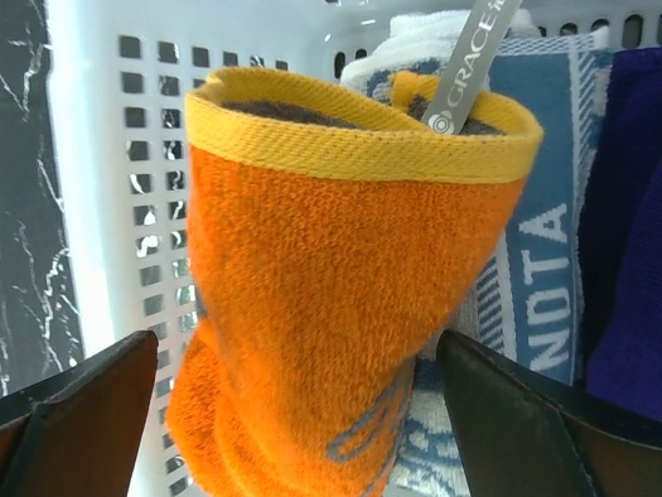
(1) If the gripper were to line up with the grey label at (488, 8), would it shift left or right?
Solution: right
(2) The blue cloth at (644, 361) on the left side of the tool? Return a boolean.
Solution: false
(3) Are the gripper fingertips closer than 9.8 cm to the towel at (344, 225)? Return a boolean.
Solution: true
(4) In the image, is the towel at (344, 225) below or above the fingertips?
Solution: above
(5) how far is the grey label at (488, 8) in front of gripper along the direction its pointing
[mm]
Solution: 38 mm
